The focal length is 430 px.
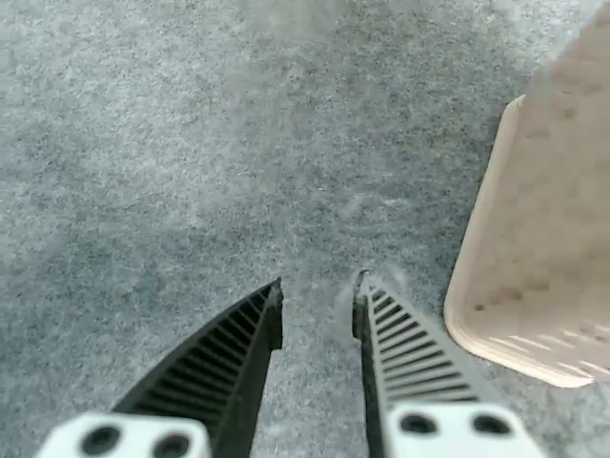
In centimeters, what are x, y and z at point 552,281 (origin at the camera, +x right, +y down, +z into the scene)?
(7.2, 1.5, 12.5)

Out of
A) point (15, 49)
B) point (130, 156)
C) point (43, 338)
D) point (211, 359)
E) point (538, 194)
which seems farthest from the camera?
point (15, 49)

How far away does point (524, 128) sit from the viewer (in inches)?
7.33

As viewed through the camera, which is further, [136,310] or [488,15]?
[488,15]

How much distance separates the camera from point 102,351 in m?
0.196

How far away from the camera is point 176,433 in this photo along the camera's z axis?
7.4cm

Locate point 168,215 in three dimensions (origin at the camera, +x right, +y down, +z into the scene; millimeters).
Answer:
(-68, -7, 217)

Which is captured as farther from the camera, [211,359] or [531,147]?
[531,147]

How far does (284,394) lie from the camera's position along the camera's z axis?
18.9 centimetres

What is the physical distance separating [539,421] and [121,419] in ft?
0.583

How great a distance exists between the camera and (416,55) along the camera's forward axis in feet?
0.807

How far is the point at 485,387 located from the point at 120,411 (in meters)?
0.070

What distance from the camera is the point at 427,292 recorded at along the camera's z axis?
20.2 centimetres

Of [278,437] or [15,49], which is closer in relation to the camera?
[278,437]

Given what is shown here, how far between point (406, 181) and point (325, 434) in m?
0.125

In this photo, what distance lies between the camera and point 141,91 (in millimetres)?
241

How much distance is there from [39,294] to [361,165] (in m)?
0.169

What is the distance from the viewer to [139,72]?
245 mm

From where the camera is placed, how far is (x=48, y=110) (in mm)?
238

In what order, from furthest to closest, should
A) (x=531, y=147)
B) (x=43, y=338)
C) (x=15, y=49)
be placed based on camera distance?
1. (x=15, y=49)
2. (x=43, y=338)
3. (x=531, y=147)

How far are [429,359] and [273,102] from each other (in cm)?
17.9

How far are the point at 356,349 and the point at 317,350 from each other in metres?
0.018

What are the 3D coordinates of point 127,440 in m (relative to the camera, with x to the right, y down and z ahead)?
(-0.029, 0.035, 0.072)
